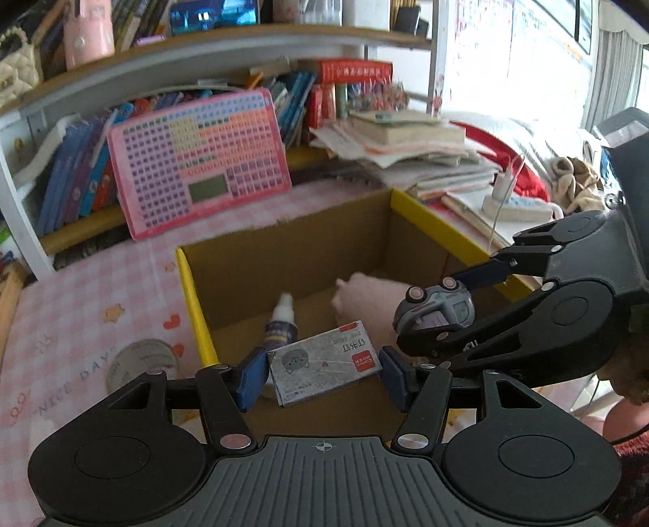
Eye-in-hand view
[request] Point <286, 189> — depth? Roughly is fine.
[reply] 57 centimeters
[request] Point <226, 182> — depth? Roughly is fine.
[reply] 51 centimeters
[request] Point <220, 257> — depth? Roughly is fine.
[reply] 27 centimeters
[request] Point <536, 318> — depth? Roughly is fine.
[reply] 11 centimeters
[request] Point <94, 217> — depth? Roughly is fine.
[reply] 46 centimeters
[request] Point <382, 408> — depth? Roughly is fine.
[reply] 26 centimeters
